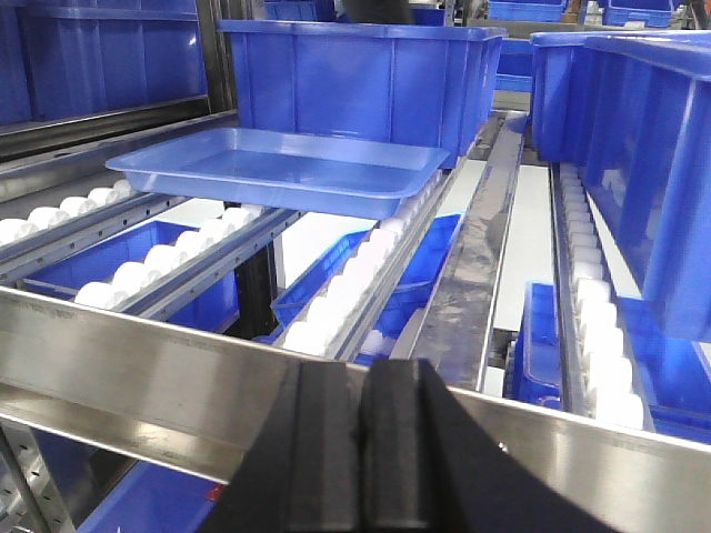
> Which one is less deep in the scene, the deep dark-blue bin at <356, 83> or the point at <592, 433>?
The point at <592, 433>.
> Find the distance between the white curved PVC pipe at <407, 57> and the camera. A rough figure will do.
I don't see a white curved PVC pipe.
